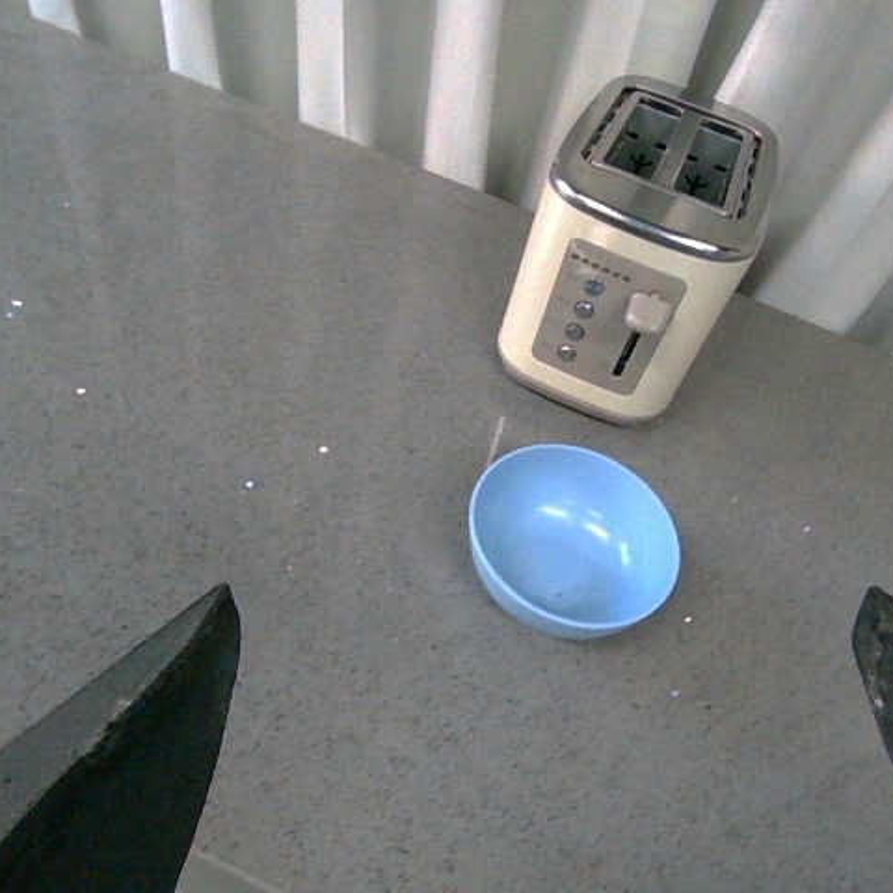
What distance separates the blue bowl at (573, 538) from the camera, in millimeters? about 510mm
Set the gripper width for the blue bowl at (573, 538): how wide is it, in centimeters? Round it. about 13cm
